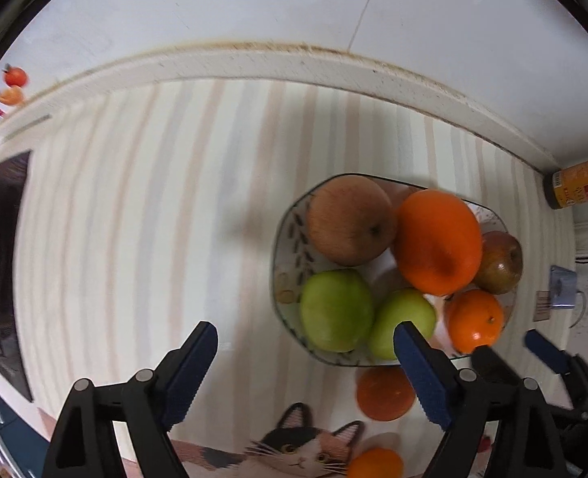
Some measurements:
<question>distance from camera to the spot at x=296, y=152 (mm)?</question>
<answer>Depth: 219 mm.</answer>
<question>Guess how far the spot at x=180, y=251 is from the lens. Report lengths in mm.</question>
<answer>202 mm, roughly.</answer>
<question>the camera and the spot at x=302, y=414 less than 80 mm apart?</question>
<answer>No.</answer>
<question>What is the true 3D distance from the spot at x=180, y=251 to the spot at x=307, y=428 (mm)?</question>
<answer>~208 mm</answer>
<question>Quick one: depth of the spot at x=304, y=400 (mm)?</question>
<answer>About 195 mm from the camera.</answer>
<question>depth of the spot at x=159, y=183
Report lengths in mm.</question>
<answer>The depth is 206 mm.</answer>
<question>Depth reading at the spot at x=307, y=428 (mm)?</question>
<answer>The camera is 191 mm from the spot at x=307, y=428.</answer>
